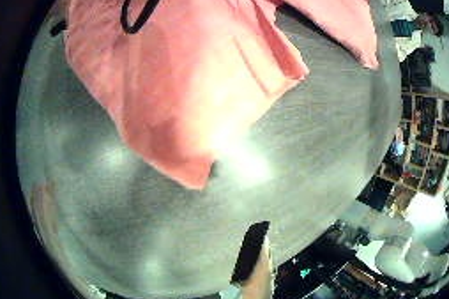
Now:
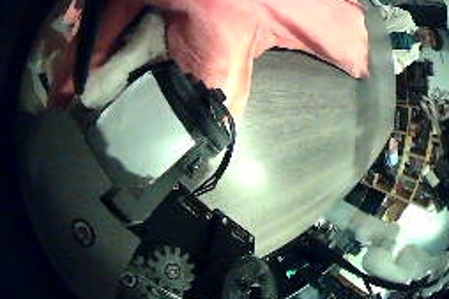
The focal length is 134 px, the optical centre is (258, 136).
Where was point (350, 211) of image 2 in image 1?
[363, 210]
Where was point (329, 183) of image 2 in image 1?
[342, 186]
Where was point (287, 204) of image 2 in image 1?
[301, 216]
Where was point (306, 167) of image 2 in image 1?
[320, 176]
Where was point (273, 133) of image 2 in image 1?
[284, 148]
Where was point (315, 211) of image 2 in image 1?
[329, 216]
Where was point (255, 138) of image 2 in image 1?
[264, 157]
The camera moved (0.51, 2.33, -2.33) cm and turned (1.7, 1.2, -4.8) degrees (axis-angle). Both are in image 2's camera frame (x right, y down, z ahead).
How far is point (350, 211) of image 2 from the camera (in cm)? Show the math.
Match in image 1: (363, 210)
Lens distortion: too large to triangulate
Depth: about 35.1 cm
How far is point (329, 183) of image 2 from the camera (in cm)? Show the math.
Match in image 1: (342, 186)
Lens distortion: too large to triangulate
Depth: about 26.0 cm
